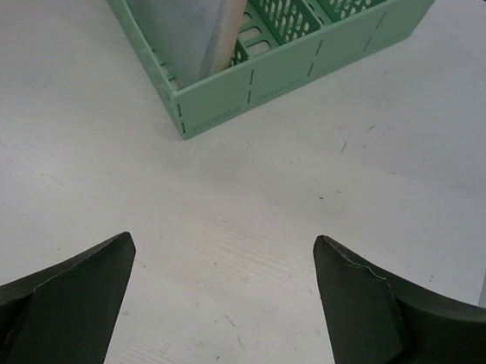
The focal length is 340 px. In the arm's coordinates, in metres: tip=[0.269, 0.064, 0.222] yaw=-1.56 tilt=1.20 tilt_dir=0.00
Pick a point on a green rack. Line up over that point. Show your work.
Green rack: pixel (342, 30)
Spot straight below the gripper: (222, 281)
Error right in the image ≈ 0.114 m
Error up in the image ≈ 0.241 m
Image right, in the arm's axes = (cos(yaw), sin(yaw)) = (cos(-1.56), sin(-1.56)) = (0.011, -1.000)
Image up, in the arm's axes = (-sin(yaw), cos(yaw)) = (1.000, 0.011)
Move = error right · image right + error up · image up = 0.114 · (0.011, -1.000) + 0.241 · (1.000, 0.011) = (0.242, -0.111) m
New position = tip + move = (0.269, 0.064) + (0.242, -0.111) = (0.511, -0.047) m
Length of the move = √(0.242² + (-0.111)²) = 0.266 m
Lined up already (within 0.02 m)? 0.266 ≥ 0.02, so no
